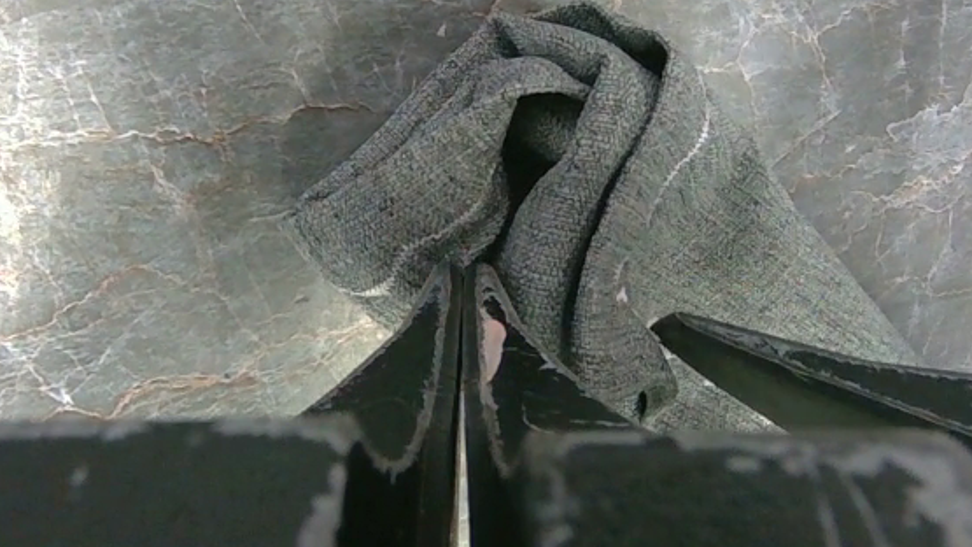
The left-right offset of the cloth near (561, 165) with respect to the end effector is 2 cm right.
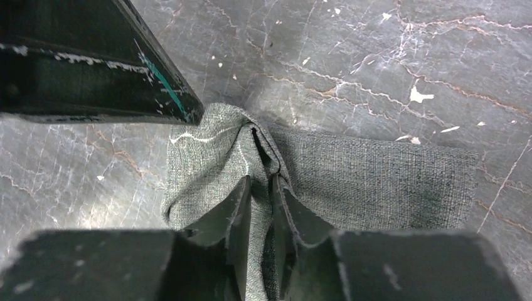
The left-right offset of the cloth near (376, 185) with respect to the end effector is 6 cm right.
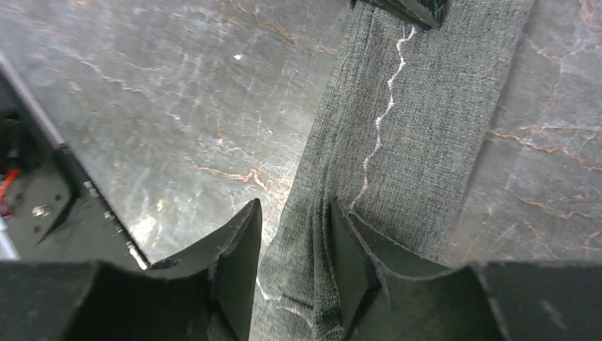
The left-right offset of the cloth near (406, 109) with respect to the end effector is 6 cm right.
